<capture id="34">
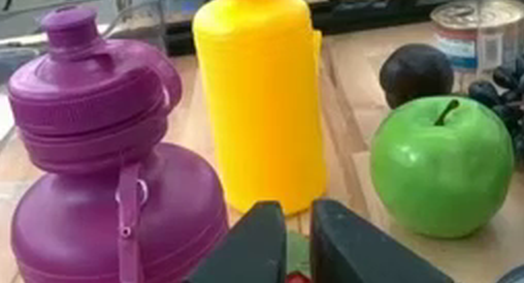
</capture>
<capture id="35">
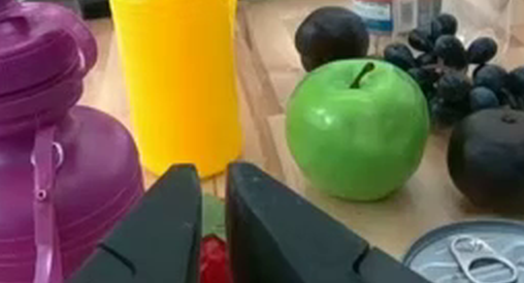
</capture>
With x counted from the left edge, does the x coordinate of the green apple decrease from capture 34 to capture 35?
yes

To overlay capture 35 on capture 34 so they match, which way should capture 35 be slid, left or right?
right

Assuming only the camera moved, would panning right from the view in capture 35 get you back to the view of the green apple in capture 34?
no

